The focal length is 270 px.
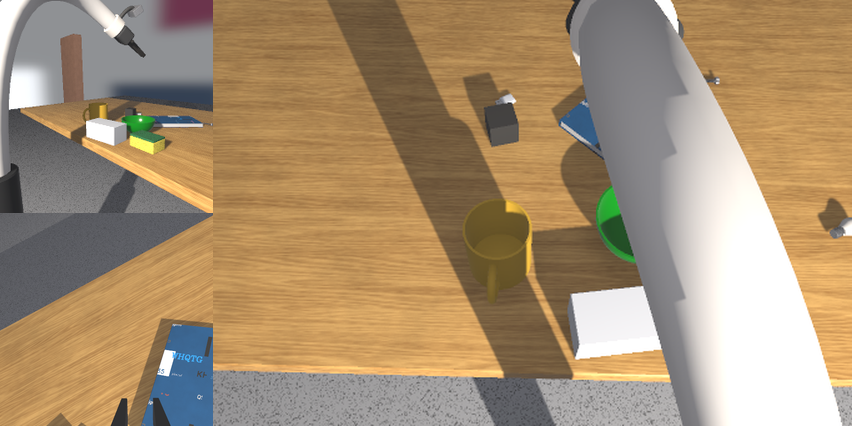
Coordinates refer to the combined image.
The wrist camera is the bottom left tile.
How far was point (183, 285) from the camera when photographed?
582 millimetres

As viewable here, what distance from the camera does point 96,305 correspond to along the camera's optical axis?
64.8cm

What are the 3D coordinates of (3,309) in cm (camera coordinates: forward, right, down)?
(184.0, -65.3, -6.1)

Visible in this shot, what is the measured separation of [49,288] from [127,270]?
1.192 metres

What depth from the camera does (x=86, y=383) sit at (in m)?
0.529

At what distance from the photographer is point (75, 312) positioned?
25.99 inches

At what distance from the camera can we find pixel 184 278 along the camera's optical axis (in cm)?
59.3

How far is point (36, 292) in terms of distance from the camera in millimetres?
1825

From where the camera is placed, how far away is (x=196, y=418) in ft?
1.300

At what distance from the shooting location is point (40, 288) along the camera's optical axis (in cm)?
182.9

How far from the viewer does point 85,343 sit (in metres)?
0.590

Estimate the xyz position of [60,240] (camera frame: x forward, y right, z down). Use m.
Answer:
(2.116, -0.342, -0.595)

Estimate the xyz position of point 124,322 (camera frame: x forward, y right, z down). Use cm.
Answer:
(58.3, 3.8, 0.7)
